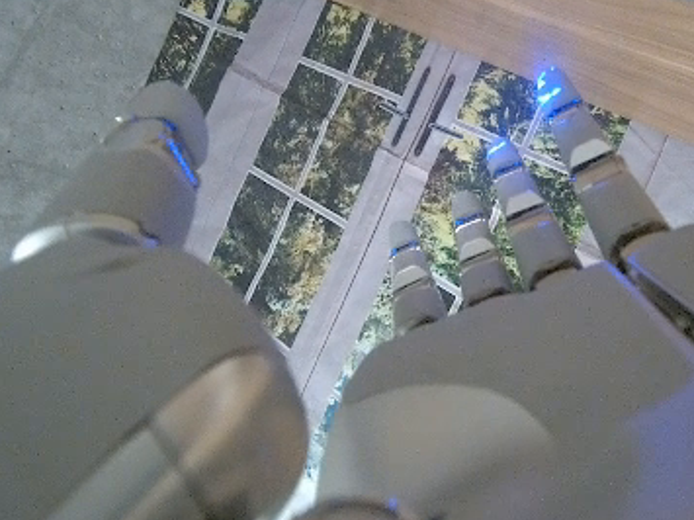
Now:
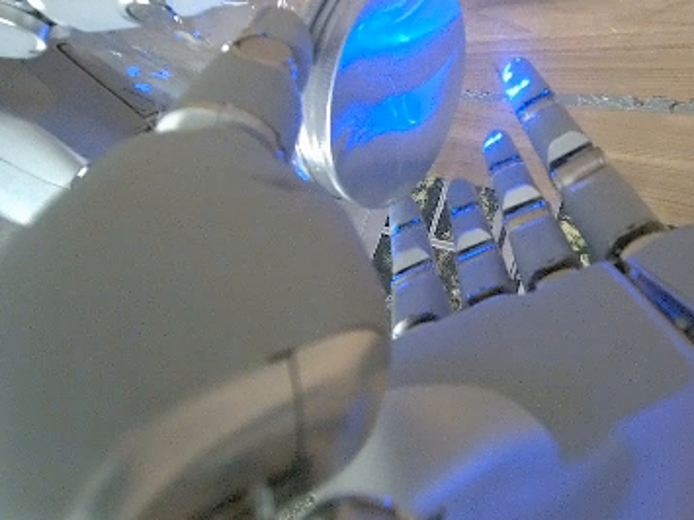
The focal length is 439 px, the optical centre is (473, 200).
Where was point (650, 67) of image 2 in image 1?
out of view
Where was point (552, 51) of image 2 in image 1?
out of view
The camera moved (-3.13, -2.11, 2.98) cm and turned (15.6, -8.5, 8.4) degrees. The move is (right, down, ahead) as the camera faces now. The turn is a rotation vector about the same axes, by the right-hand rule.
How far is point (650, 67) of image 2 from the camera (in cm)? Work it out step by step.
Match in image 1: out of view, so can't triangulate
Depth by eye: about 29.0 cm
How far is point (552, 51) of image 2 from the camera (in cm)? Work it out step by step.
Match in image 1: out of view, so can't triangulate
Depth by eye: about 31.4 cm
